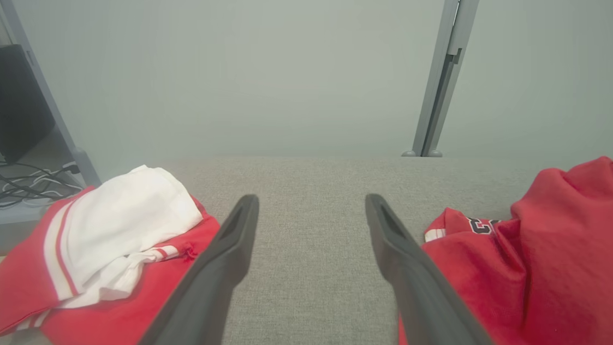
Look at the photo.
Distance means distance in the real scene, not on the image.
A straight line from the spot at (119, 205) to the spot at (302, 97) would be 50.3 cm long.
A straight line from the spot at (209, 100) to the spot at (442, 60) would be 57.3 cm long.
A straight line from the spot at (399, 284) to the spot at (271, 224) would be 23.1 cm long.
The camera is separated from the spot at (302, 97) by 67.8 cm.
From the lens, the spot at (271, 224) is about 29.2 cm away.
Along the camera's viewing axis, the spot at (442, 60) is 62.3 cm out.
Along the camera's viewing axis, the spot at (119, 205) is 25.6 cm out.
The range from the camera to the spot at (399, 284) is 7.2 cm.
